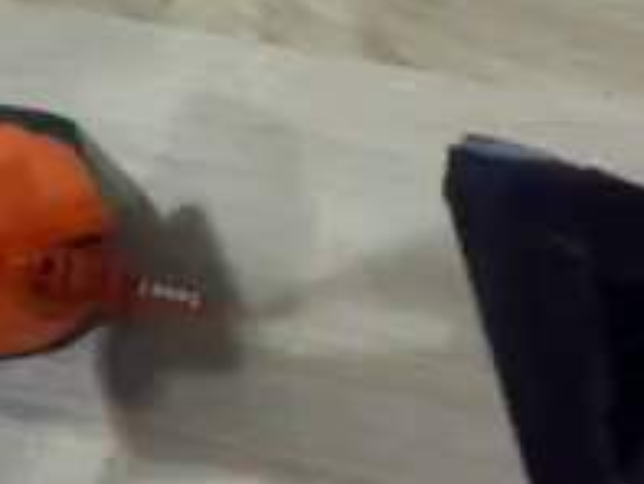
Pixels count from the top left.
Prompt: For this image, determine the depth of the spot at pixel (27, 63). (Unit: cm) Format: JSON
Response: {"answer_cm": 39.4}

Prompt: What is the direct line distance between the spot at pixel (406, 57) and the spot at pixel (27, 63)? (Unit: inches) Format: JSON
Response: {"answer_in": 5.0}

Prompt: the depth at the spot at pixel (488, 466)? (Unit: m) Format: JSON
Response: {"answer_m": 0.387}

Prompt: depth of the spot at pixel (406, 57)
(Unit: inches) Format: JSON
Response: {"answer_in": 15.6}

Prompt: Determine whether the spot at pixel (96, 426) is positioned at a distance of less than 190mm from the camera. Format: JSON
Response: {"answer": false}

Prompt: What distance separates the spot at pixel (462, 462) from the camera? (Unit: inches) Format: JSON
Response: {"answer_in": 15.3}

